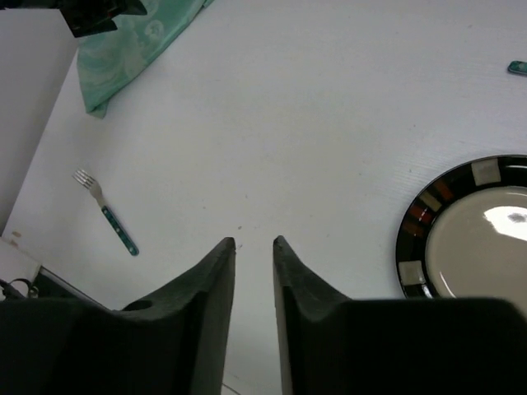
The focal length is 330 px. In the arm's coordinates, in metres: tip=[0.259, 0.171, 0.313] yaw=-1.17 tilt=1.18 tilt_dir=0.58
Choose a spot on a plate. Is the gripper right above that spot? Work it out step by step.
Plate: pixel (462, 238)
Spot straight below the gripper: (349, 271)
Gap right in the image ≈ 0.127 m
Gap up in the image ≈ 0.032 m
Image right, in the arm's axes = (cos(yaw), sin(yaw)) = (cos(-1.17), sin(-1.17)) = (0.390, -0.921)
Image up, in the arm's axes = (-sin(yaw), cos(yaw)) = (0.921, 0.390)
Move = gap right * image right + gap up * image up = 0.127 * (0.390, -0.921) + 0.032 * (0.921, 0.390) = (0.079, -0.104) m
Target = tip + move = (0.259, 0.171) + (0.079, -0.104) = (0.338, 0.067) m
Length of the move = sqrt(0.079^2 + (-0.104)^2) = 0.131 m
Lined up (within 0.02 m)? 0.131 >= 0.02, so no
